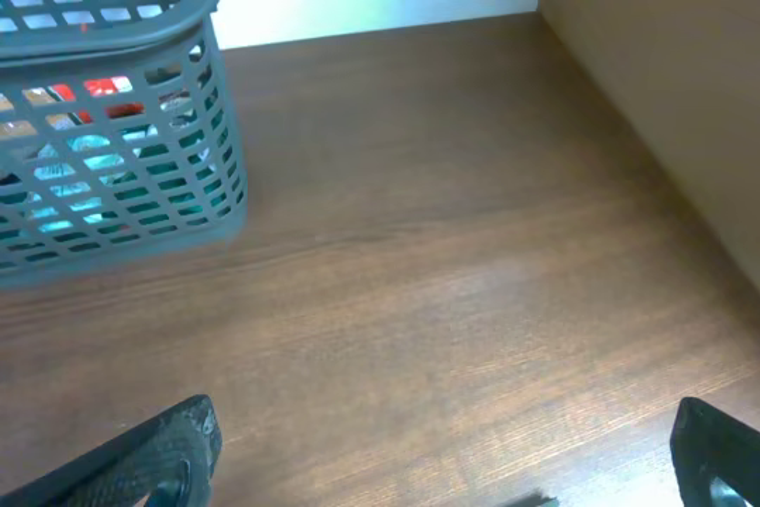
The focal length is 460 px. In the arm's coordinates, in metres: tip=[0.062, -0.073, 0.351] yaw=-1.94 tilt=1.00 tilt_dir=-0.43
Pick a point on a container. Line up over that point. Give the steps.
Container: pixel (114, 199)
Where the gripper would land: below the image
Offset right in the image ≈ -0.279 m
Offset up in the image ≈ 0.234 m
Image right, in the arm's axes = (cos(yaw), sin(yaw)) = (cos(-1.94), sin(-1.94)) = (-0.361, -0.933)
Image up, in the arm's axes = (-sin(yaw), cos(yaw)) = (0.933, -0.361)
Move = offset right · image right + offset up · image up = -0.279 · (-0.361, -0.933) + 0.234 · (0.933, -0.361) = (0.319, 0.176) m
Goal = tip + move = (0.062, -0.073) + (0.319, 0.176) = (0.381, 0.103) m
Length of the move = √(0.319² + 0.176²) = 0.364 m
Lined up already (within 0.02 m)? 0.364 ≥ 0.02, so no
